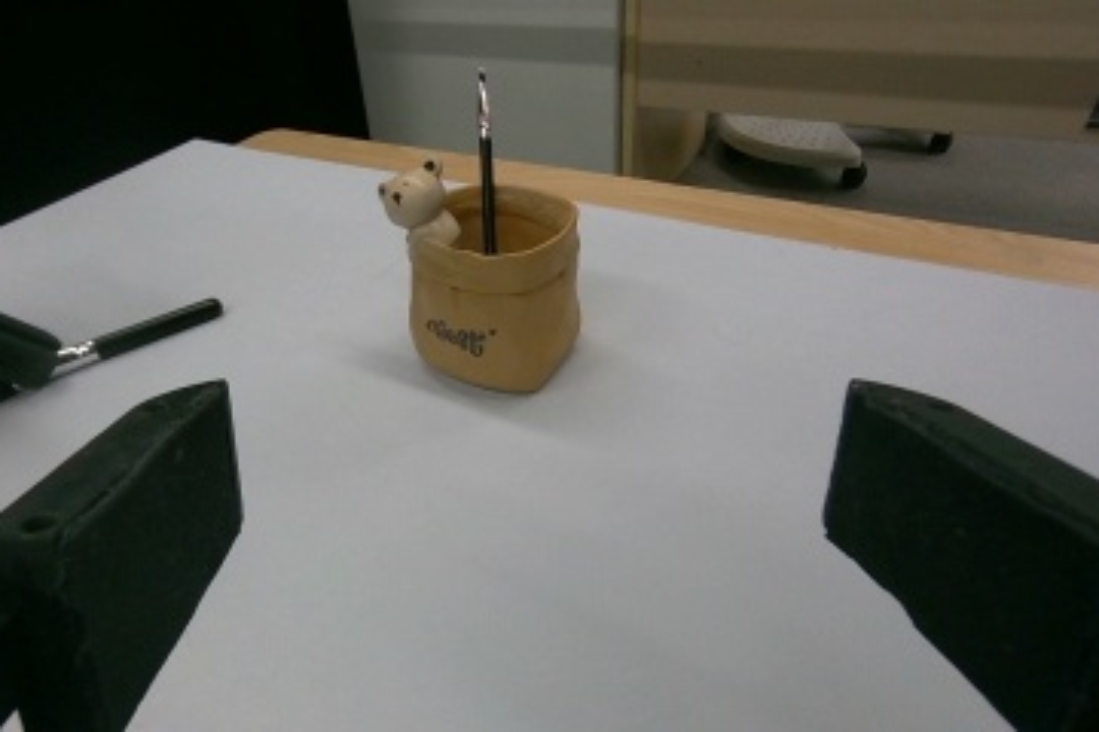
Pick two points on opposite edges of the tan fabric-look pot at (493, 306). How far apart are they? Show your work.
Real size ≈ 7.4 cm
Opposite edges: (413, 289), (575, 289)
Size in the image = 575 - 413 = 162 px
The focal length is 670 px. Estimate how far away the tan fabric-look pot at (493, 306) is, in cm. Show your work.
Distance from the camera = focal length · real size / size in the image = 670 · 7.4 / 162 = 30.6 cm
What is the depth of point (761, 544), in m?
0.239
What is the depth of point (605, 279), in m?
0.392
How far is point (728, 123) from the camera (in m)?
1.864
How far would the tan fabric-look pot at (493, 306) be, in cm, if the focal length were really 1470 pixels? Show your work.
Distance from the camera = focal length · real size / size in the image = 1470 · 7.4 / 162 = 67.1 cm
